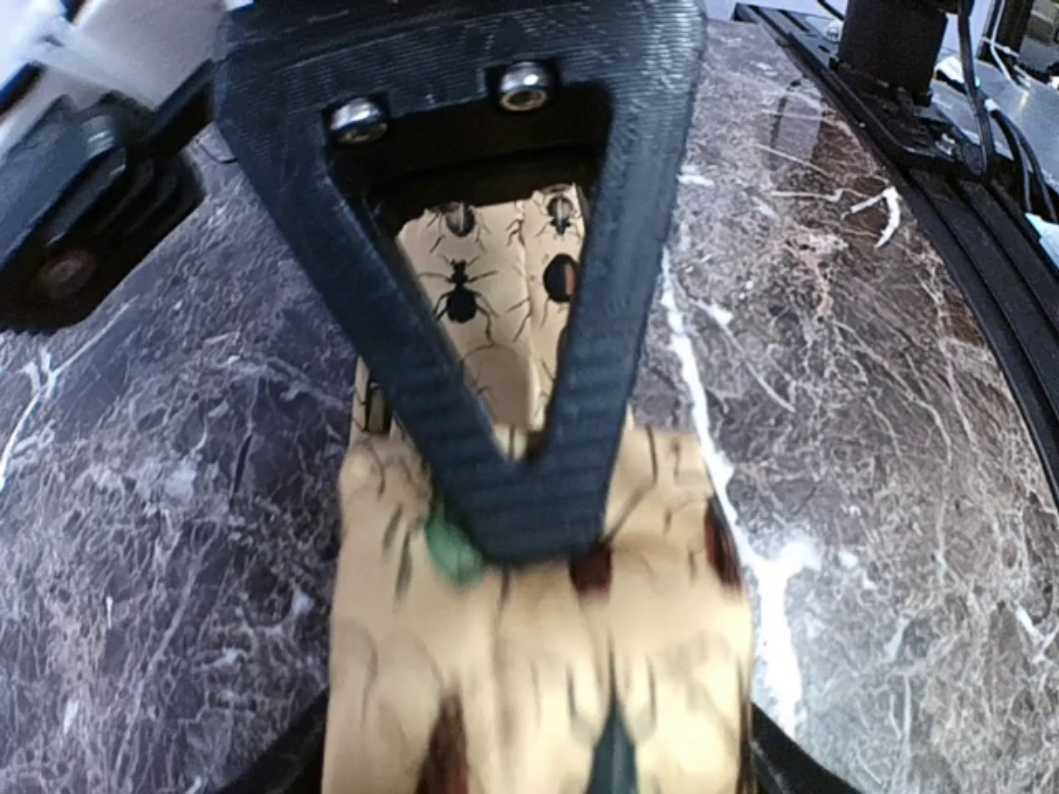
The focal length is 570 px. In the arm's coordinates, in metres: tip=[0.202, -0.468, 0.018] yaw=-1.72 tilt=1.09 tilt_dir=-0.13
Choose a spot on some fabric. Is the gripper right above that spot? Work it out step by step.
Fabric: pixel (480, 677)
Where the gripper would land: (528, 700)
Error right in the picture ≈ -0.005 m
Error up in the picture ≈ -0.003 m
Picture right, in the arm's axes = (cos(yaw), sin(yaw)) = (cos(-1.72), sin(-1.72)) = (-0.149, -0.989)
Picture up, in the arm's axes = (-sin(yaw), cos(yaw)) = (0.989, -0.149)
Move = error right × picture right + error up × picture up = -0.005 × (-0.149, -0.989) + (-0.003) × (0.989, -0.149) = (-0.002, 0.005) m
Target = tip + move = (0.202, -0.468) + (-0.002, 0.005) = (0.200, -0.463) m
Length of the move = √((-0.002)² + 0.005²) = 0.005 m
Lined up (within 0.02 m)? 0.005 < 0.02, so yes
